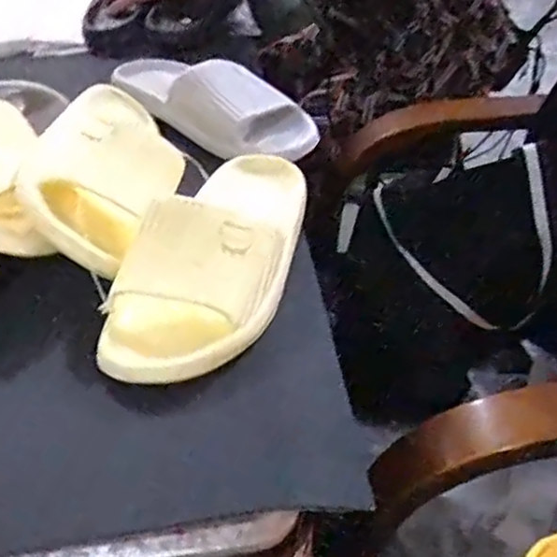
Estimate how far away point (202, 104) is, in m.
0.660
